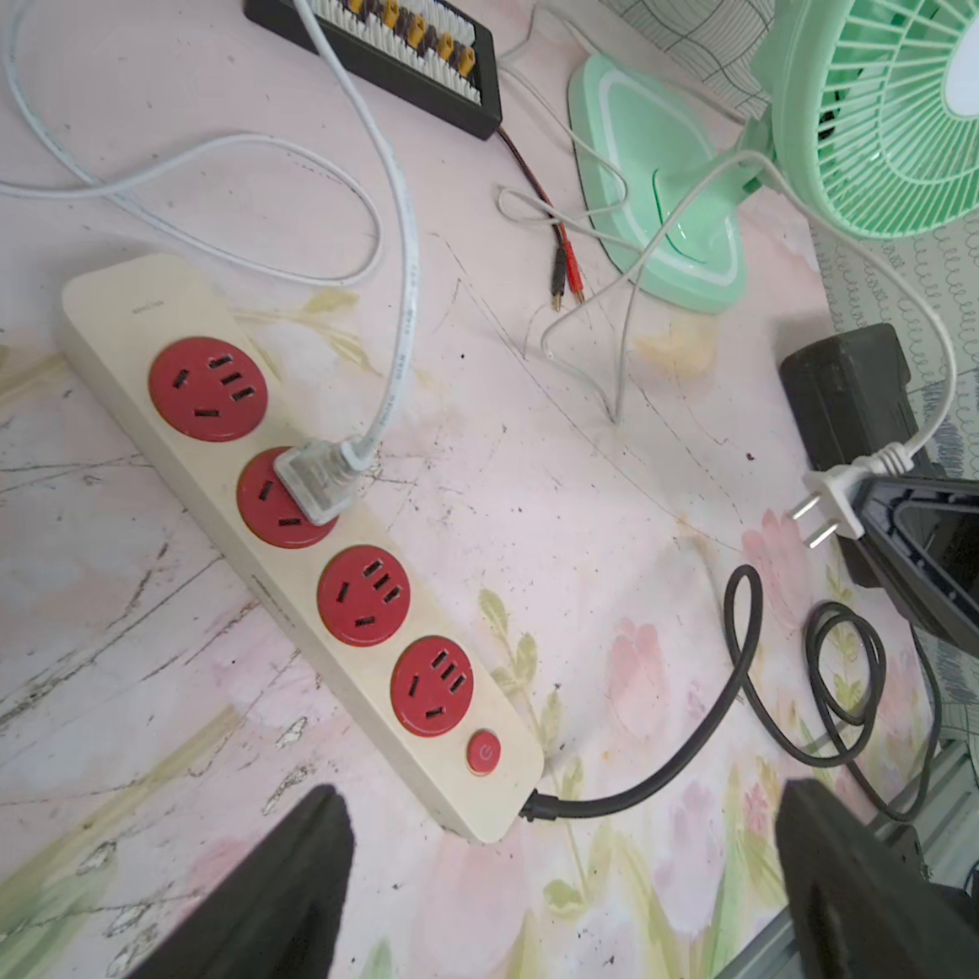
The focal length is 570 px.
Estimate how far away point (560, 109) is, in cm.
43.5
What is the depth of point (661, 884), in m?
0.325
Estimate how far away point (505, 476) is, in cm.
32.0
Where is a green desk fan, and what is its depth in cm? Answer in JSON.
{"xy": [949, 105], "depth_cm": 31.9}
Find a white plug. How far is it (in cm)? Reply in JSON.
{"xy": [310, 481], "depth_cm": 20.2}
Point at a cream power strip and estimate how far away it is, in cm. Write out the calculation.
Location: (119, 298)
Edges: (98, 269), (521, 806)
Size in the image = √((521 − 98)² + (806 − 269)²) = 684 px
Actual size ≈ 25.0 cm
Depth = focal length × actual size / size in the image = 570 × 25.0 / 684 = 20.8 cm
